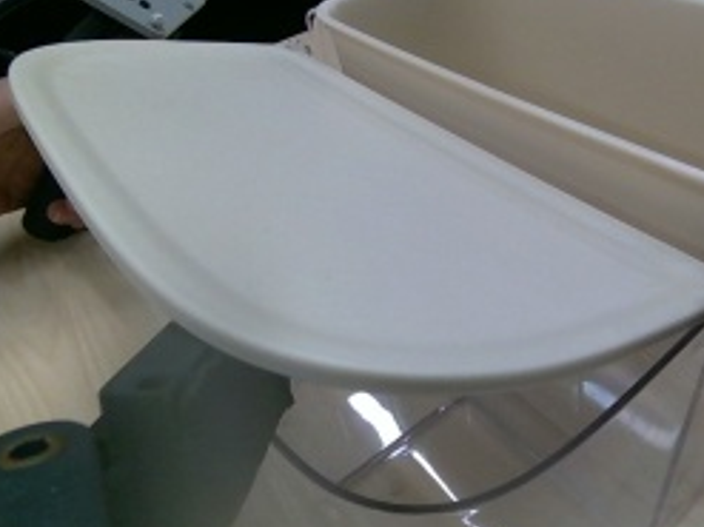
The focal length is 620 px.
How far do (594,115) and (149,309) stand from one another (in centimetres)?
23.4

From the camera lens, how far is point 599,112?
20.6 centimetres

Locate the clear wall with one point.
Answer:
[488, 508]

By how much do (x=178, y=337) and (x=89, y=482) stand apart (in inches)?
0.92

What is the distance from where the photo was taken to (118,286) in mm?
350

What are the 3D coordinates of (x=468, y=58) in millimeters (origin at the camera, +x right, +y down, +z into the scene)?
(45, -79, 234)

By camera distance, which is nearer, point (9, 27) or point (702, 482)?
point (702, 482)

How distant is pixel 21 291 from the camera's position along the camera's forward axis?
365 mm

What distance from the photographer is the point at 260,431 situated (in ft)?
0.288

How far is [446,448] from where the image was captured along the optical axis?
9.07 inches

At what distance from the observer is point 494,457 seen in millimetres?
224

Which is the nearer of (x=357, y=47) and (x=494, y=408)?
(x=357, y=47)

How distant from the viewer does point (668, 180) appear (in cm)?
11.1

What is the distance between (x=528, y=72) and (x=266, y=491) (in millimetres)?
184

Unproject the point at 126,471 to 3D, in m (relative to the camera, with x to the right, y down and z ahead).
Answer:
(-0.025, 0.023, 0.074)

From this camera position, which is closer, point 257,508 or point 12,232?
point 257,508

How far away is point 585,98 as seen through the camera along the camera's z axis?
209 mm
